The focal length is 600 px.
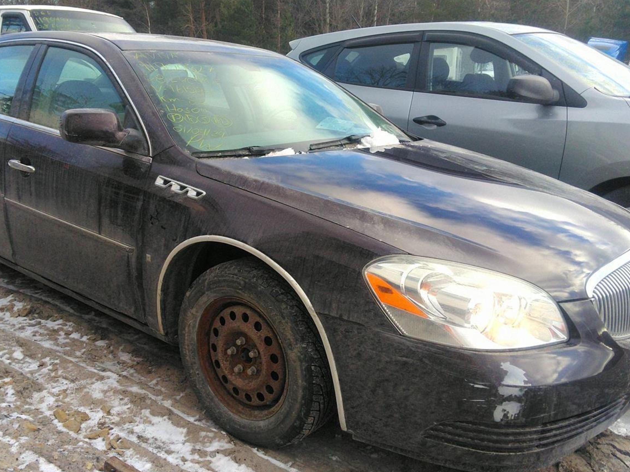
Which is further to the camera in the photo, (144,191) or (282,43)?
(282,43)

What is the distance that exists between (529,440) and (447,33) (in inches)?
154

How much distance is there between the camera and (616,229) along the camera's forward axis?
257 centimetres

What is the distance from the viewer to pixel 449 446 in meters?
2.01

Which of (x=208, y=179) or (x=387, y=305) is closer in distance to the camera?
(x=387, y=305)

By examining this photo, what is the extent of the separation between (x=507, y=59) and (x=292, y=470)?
146 inches

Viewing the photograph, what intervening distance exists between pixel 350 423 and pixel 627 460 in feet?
4.17

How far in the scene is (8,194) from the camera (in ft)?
11.0

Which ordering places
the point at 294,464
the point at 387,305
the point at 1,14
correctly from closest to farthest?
the point at 387,305 → the point at 294,464 → the point at 1,14

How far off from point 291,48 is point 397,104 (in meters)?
1.51

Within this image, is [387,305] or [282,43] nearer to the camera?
[387,305]

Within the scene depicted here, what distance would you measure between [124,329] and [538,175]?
2.46m

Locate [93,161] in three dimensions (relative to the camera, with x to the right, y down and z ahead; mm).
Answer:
(-1096, -368, 2911)

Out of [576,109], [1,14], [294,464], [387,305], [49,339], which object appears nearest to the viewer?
[387,305]

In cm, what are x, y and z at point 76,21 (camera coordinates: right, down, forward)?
(-387, -349, 958)

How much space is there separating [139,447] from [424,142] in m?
2.25

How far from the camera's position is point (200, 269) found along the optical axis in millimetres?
2652

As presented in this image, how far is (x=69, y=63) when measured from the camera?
324cm

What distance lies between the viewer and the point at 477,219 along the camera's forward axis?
228 cm

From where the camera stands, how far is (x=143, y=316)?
9.24ft

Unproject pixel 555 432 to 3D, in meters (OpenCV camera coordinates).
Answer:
(0.79, 0.65, 2.02)

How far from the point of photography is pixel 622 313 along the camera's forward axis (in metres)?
2.24

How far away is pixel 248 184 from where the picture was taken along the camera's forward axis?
242 centimetres
